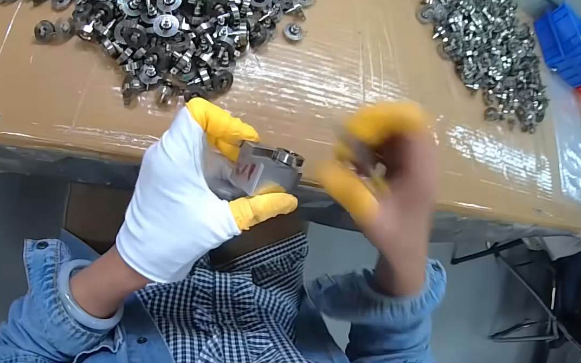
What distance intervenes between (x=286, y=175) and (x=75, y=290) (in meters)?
0.19

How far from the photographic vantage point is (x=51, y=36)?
230 mm

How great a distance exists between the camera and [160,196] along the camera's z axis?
0.644 ft

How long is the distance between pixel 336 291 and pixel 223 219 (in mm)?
211

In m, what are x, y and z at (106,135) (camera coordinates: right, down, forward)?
(-0.155, -0.039, 0.251)

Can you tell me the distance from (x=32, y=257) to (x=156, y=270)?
0.505 feet

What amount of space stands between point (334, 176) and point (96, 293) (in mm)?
196

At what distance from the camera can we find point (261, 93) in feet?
1.00

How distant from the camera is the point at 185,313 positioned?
0.34m

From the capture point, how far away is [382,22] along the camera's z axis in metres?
0.38

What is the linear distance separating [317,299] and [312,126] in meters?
0.18

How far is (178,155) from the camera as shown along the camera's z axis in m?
0.19

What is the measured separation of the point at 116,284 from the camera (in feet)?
0.69

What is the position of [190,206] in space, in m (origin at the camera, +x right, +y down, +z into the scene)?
(-0.061, 0.016, 0.199)

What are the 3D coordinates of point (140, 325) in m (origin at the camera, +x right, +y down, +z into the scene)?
(-0.143, 0.144, 0.283)

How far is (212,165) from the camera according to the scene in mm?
234

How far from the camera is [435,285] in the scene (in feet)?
1.04
